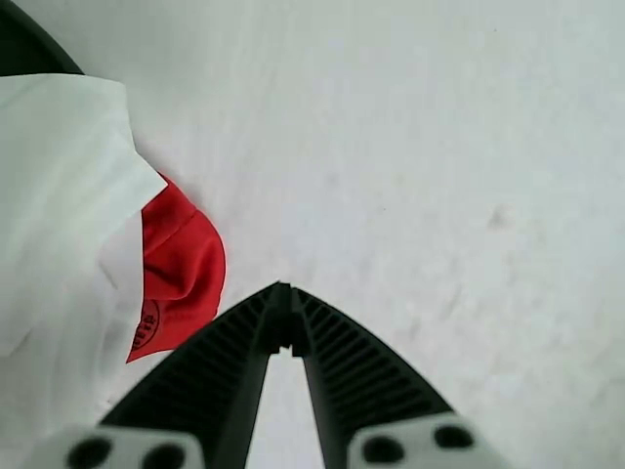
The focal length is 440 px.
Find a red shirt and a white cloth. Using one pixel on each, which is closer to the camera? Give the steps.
Red shirt: at (181, 274), depth ≈ 19.4 cm
White cloth: at (58, 194), depth ≈ 16.3 cm
Compare the depths: 16.3 < 19.4
Answer: white cloth
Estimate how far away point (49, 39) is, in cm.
18.1
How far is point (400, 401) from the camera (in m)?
0.086
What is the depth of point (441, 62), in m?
0.194
